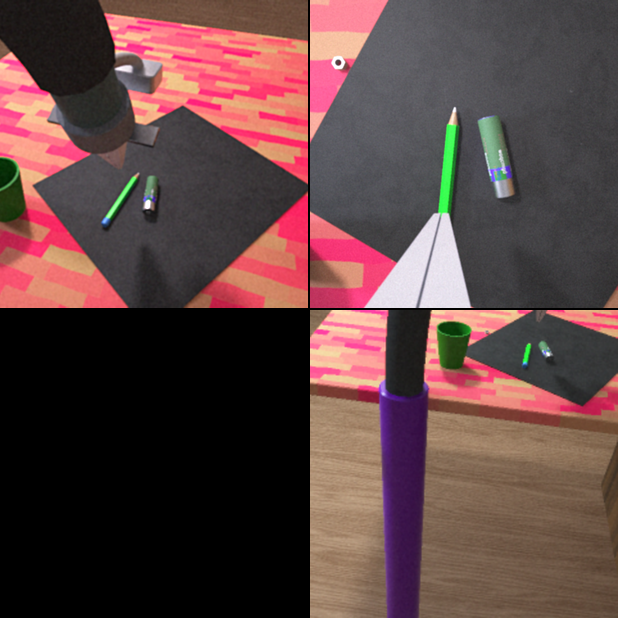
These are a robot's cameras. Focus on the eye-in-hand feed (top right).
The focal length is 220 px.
Along the line the hand is pointing, how far ahead of the fingertips does the pencil at pixel 449,164 lie? No need to be exact.
3 inches in the pointing direction.
The nut at pixel 336,62 sideways from the fingers: how far? No need to be exact.
Close to 4 inches to the left.
If the hand keeps moving straight where it points, how far until the fingertips are level with the battery at pixel 497,156? No need to be exact.
3 inches more.
Please say if the battery at pixel 497,156 is on the left or right of the tool.
Right, that's it.
Tell me whether the hand should shift up or down, as the wrist camera sees it, to point at the nut at pixel 336,62.
Up in the wrist-cam view.
What is the depth gap between the gripper fingertips and the nut at pixel 336,62, along the approach direction only? No need to be exact.
Something like 5 inches.
